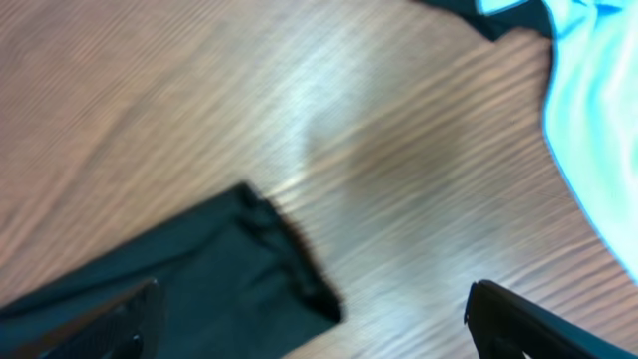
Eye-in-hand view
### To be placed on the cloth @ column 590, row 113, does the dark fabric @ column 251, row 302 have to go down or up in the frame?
Up

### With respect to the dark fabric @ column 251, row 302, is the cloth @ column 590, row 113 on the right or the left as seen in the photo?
Right

